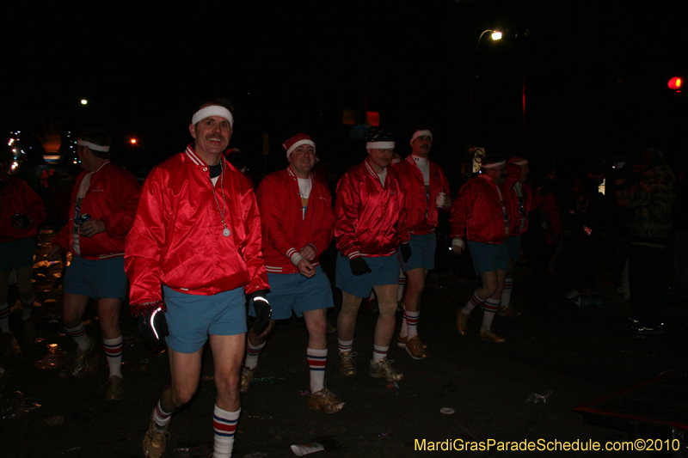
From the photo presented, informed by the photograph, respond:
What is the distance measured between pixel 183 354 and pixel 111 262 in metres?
1.80

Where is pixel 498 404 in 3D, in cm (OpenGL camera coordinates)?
(129, -146, -436)

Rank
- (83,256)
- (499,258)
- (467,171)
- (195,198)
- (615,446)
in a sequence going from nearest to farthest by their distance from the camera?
(195,198) < (615,446) < (83,256) < (499,258) < (467,171)

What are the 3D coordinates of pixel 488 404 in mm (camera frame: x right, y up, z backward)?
(1200, -1462, -4363)

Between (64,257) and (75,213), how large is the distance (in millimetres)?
4809

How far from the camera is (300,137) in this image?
4496mm

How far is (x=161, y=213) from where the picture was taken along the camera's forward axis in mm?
3023

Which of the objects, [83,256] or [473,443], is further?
[83,256]

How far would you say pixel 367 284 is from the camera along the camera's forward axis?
186 inches

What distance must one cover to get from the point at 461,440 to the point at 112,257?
319 centimetres

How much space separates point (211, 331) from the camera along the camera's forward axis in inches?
122

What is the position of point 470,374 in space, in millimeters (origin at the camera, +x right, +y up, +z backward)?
(1228, -1407, -5070)

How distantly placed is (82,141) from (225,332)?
2548 millimetres

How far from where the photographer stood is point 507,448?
3.65m

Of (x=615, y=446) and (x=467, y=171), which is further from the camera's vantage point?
(x=467, y=171)

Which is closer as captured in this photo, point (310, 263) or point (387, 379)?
point (310, 263)

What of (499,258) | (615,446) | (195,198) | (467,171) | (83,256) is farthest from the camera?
(467,171)

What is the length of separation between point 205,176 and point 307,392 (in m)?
2.37

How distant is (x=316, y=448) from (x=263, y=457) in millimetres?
369

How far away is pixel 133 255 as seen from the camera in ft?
9.73

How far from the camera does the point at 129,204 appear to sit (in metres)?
4.52

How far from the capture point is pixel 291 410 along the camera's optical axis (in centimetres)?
428

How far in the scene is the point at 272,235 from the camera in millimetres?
4250
